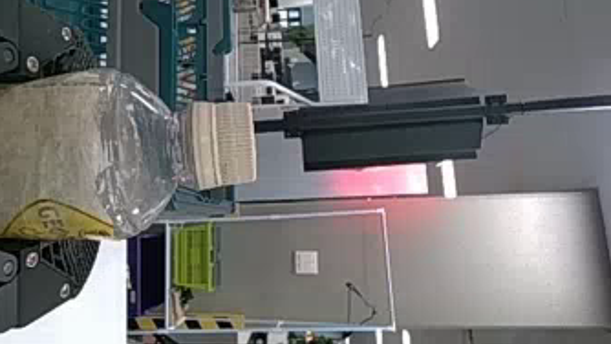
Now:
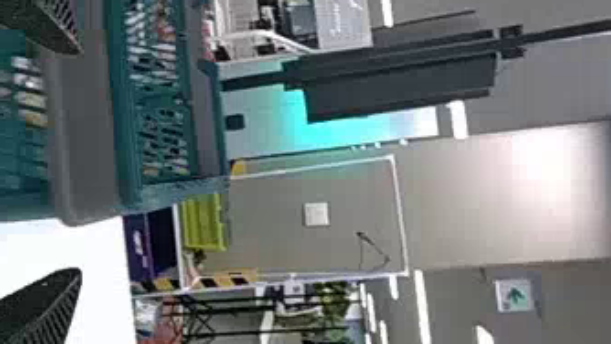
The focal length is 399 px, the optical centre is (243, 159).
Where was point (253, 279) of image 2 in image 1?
[239, 324]
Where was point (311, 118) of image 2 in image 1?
[307, 166]
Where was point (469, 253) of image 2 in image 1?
[455, 313]
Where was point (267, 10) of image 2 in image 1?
[270, 64]
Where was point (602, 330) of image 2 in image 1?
out of view
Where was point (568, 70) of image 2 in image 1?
[551, 141]
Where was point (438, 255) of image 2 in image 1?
[426, 314]
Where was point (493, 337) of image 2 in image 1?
out of view
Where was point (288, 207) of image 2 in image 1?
[278, 253]
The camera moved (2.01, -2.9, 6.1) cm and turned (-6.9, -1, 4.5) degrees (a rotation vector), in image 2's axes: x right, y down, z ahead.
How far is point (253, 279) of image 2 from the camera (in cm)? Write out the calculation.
Match in image 1: (239, 324)
Lens distortion: small
With the camera's turn undone = (239, 324) rotated by (6.9, 1, -4.5) degrees = (257, 270)
Parallax in y = 270 - 279 = -9 px, too small to triangulate
Estimated depth: about 223.6 cm
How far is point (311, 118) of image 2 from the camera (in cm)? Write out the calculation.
Match in image 1: (307, 166)
Lens distortion: small
With the camera's turn undone = (307, 166) rotated by (6.9, 1, -4.5) degrees = (313, 112)
Parallax in y = 112 - 118 = -6 px, too small to triangulate
Estimated depth: about 162.9 cm
